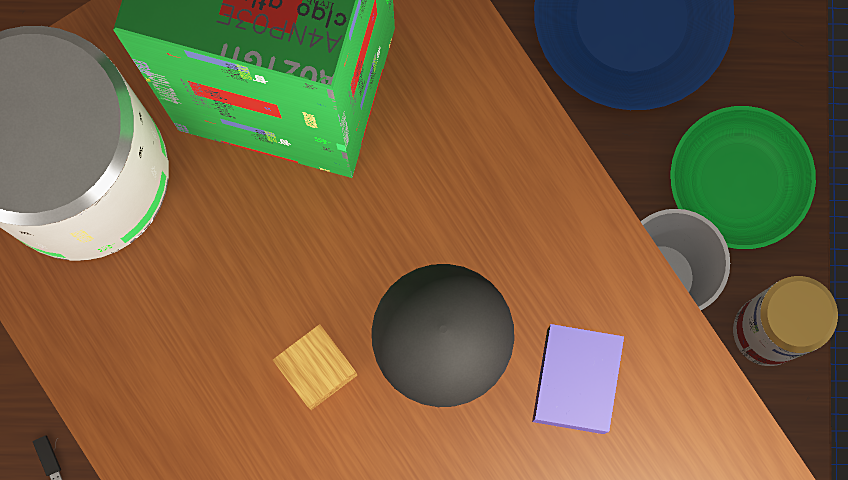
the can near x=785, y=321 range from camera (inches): 54.6
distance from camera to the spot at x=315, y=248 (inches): 33.0
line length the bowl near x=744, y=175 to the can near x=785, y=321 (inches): 7.0
